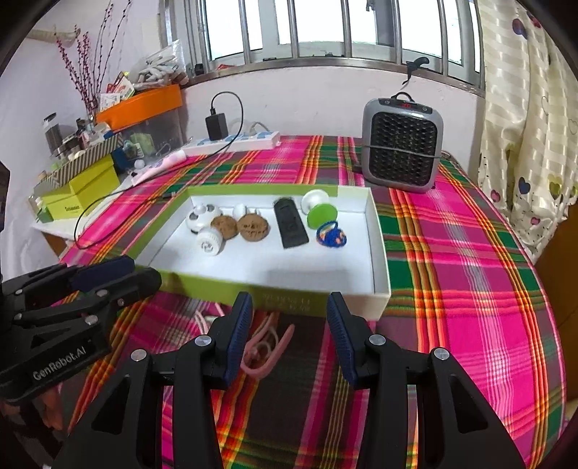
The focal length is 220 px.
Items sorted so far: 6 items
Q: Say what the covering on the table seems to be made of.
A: It seems to be made of woven fabric.
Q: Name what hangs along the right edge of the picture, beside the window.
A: A pale patterned curtain
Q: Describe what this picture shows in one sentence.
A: A black gripper reaches over a table with a striped plaid cloth, where a shallow white tray with green edges holds several small objects and a grey boxy device stands behind it.
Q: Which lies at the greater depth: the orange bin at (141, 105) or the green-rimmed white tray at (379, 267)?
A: The orange bin
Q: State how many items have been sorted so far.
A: 6 items
